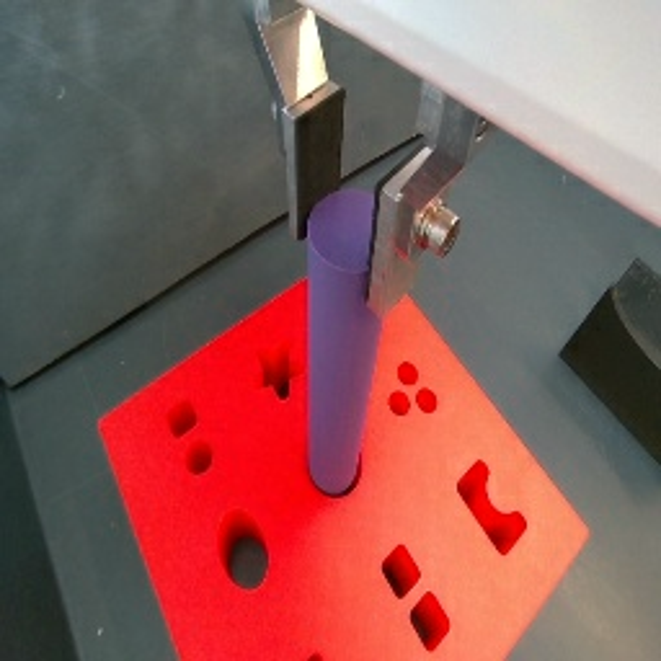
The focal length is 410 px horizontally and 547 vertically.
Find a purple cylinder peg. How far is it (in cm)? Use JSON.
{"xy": [342, 334], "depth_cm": 15.5}
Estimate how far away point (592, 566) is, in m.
0.289
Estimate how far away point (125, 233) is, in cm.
35.0
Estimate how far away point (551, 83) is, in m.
0.062
